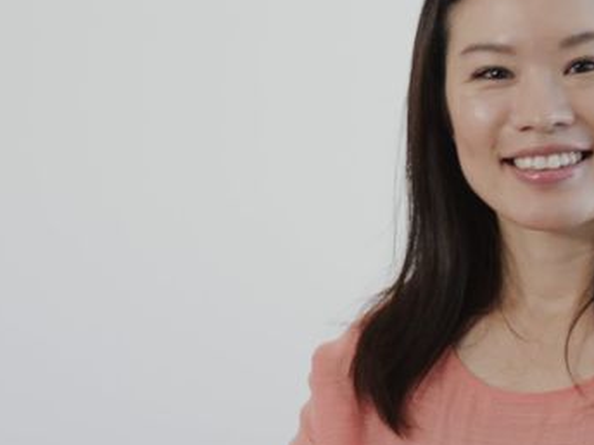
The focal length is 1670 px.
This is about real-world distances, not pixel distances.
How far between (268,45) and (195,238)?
1.44 feet

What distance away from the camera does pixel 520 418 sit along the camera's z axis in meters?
1.17

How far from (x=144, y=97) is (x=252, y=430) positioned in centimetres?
75

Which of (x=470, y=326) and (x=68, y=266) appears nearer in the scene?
(x=470, y=326)

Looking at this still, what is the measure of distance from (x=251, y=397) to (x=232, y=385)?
0.16 feet

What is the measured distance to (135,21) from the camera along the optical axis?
3.57 metres

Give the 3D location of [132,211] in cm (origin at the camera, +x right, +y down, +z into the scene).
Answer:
(-35, -2, 355)

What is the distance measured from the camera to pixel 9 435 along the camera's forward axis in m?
3.50

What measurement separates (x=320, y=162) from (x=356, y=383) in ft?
7.73

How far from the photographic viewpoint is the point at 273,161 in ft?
11.7

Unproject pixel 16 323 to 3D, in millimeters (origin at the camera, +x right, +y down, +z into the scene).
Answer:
(-598, 214, 3519)

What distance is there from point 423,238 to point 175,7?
2375 mm

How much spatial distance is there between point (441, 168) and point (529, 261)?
0.10 meters

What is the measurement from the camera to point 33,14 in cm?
355

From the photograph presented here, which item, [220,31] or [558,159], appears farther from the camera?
[220,31]

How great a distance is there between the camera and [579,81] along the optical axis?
3.82 ft

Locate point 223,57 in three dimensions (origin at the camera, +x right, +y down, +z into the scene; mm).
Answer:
(-157, -350, 3575)

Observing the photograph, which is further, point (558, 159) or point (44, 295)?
point (44, 295)

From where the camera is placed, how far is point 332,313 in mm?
3558

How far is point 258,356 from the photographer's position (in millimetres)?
3535

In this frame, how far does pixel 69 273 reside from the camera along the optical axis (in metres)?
3.53
